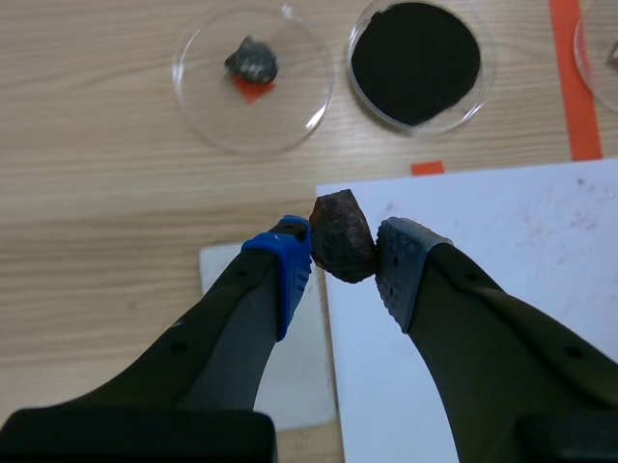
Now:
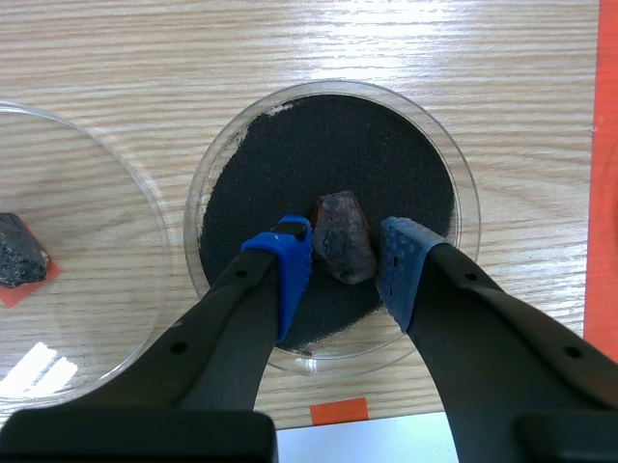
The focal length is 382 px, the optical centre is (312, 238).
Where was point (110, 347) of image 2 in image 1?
[299, 126]
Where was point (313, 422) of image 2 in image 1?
[412, 174]
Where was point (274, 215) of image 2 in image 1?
[386, 57]
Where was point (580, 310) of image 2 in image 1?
[561, 112]
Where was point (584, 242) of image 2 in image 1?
[557, 74]
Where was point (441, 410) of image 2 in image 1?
[487, 169]
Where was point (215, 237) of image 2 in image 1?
[356, 68]
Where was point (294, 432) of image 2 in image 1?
[399, 181]
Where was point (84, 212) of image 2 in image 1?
[289, 56]
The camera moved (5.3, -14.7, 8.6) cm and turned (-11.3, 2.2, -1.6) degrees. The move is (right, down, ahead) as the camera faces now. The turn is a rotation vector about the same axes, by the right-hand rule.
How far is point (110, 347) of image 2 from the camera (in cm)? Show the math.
In image 1: (299, 126)
Lens distortion: small
Without the rotation = (299, 126) rotated by (11.3, -2.2, 1.6) degrees = (287, 37)
Disparity in y = 37 - 347 = -310 px
Pixels from centre = 37 - 238 = -201 px
Depth = (focal length * move down - pixels from centre * move ahead) / disparity = (382 * (-14.7) - (-201) * 8.6) / (-310) = (-5615.4 - (-1728.6)) / (-310) = -3886.8 / (-310) = 12.5 cm
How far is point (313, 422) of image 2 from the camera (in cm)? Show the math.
In image 1: (412, 174)
Lens distortion: small
Without the rotation = (412, 174) rotated by (11.3, -2.2, 1.6) degrees = (404, 97)
Disparity in y = 97 - 422 = -325 px
Pixels from centre = 97 - 238 = -141 px
Depth = (focal length * move down - pixels from centre * move ahead) / disparity = (382 * (-14.7) - (-141) * 8.6) / (-325) = (-5615.4 - (-1212.6)) / (-325) = -4402.8 / (-325) = 13.5 cm
